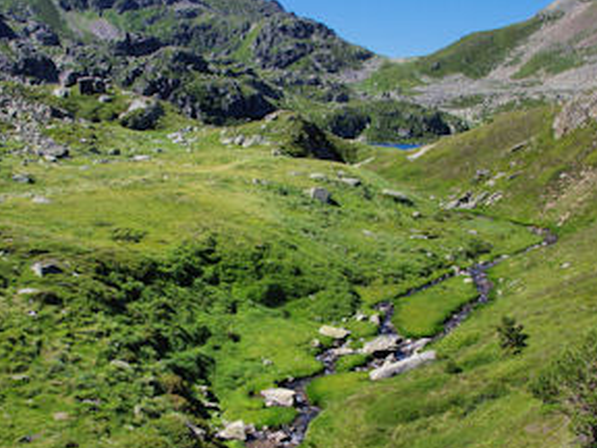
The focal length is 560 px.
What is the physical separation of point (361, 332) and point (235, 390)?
19.0m

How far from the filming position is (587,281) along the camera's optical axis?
5746 centimetres

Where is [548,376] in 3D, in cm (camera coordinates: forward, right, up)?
(3068, 1438, -884)

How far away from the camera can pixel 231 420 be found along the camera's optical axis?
151 ft

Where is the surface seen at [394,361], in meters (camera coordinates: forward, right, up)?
(53.77, 9.61, -13.87)

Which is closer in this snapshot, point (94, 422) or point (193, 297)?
point (94, 422)

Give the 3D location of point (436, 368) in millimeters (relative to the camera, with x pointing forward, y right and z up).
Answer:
(48132, 12337, -13015)

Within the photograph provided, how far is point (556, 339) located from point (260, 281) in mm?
41148

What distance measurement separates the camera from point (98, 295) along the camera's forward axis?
5779cm

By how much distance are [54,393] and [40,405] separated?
1.87 meters

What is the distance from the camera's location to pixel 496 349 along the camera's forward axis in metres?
47.9

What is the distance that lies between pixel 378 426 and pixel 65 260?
40.1 metres

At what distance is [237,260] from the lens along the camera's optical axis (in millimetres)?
79267

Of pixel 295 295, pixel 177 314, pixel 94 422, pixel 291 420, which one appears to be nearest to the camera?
pixel 94 422

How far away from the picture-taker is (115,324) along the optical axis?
175ft

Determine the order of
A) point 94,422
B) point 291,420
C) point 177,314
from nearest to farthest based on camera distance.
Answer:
point 94,422, point 291,420, point 177,314

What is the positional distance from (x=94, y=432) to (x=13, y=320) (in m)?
16.4

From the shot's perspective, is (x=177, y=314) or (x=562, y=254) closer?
(x=177, y=314)

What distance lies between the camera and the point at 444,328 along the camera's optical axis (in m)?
64.0

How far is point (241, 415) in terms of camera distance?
1836 inches

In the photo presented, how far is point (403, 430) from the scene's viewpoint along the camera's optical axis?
3990 cm

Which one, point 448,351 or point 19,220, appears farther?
point 19,220

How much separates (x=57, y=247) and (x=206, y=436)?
34760 millimetres
